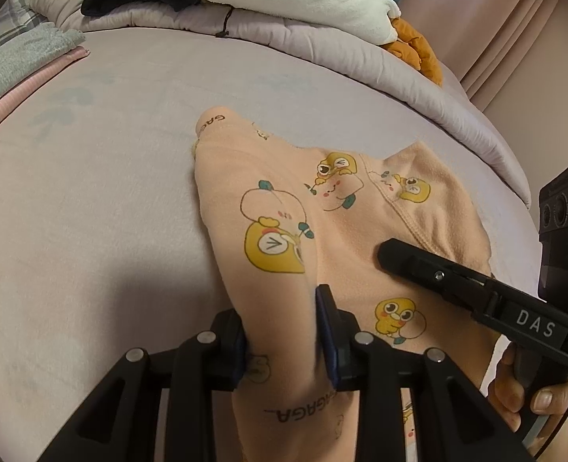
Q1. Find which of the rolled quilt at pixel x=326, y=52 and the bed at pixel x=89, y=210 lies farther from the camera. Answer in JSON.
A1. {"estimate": "rolled quilt"}

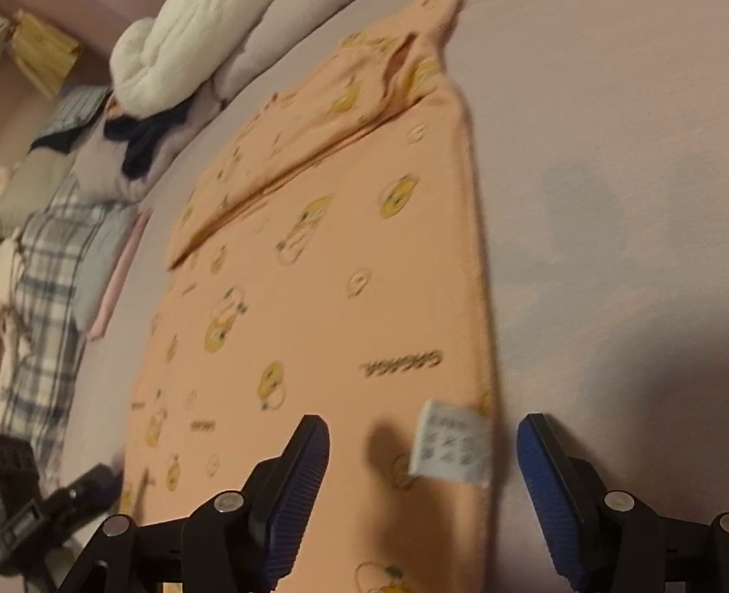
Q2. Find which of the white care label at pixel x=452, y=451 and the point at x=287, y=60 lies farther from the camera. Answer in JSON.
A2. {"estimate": "point at x=287, y=60"}

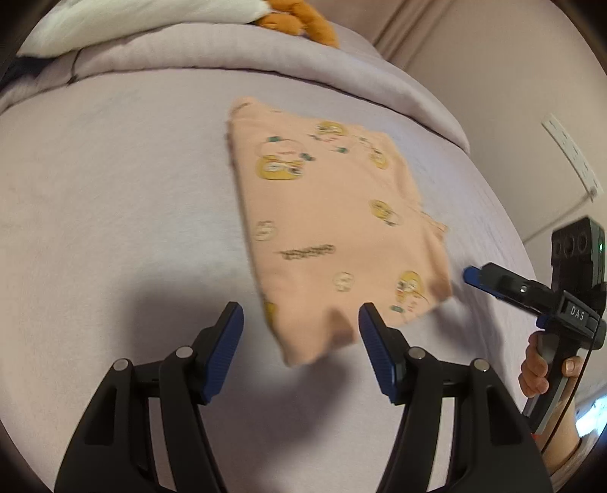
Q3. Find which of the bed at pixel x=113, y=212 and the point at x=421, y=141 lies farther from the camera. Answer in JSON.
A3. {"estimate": "point at x=421, y=141"}

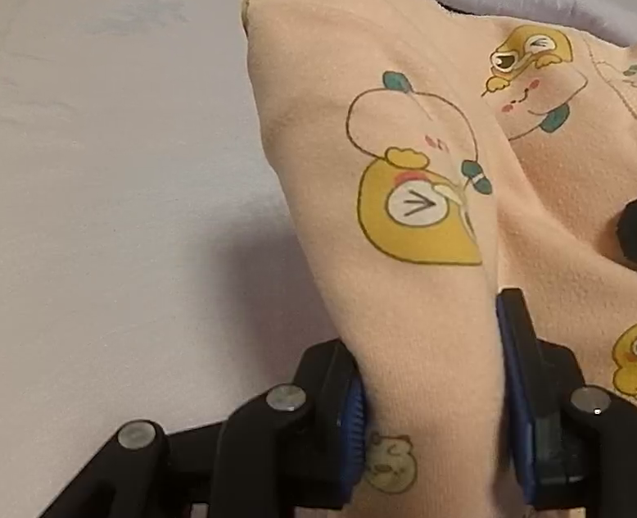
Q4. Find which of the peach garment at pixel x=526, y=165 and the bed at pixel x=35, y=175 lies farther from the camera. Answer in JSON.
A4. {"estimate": "bed"}

